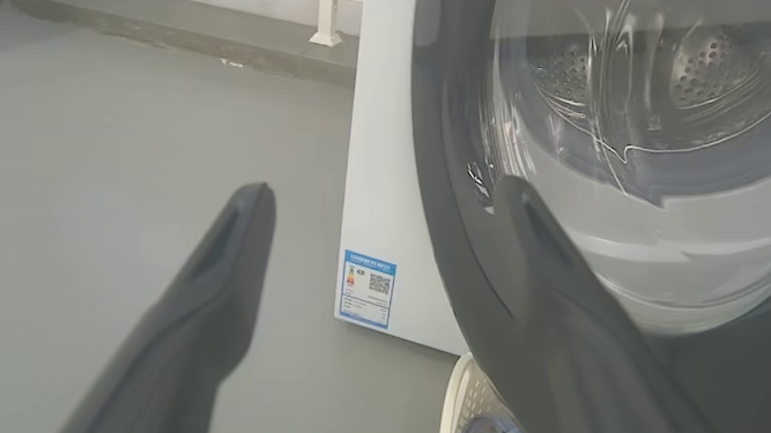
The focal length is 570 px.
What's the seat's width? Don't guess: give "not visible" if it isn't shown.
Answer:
not visible
Where in the image can you see a blue label? Don't guess: give "not visible" if it isn't shown.
Answer:
(369, 288)
